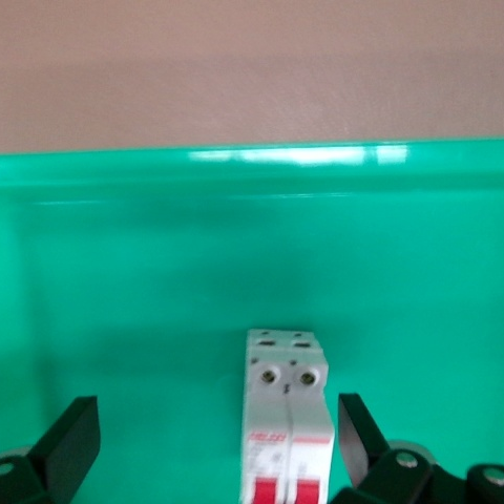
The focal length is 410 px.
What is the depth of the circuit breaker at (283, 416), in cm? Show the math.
Real size ≈ 3.7 cm
Edge pixels: (243, 416), (330, 418)
Size in pixels = √((330 - 243)² + (418 - 416)²) = 87 px
Depth = focal length × real size / size in pixels = 410 × 3.7 / 87 = 17.4 cm
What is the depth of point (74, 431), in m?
0.127
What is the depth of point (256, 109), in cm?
20.1
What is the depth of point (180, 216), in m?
0.212
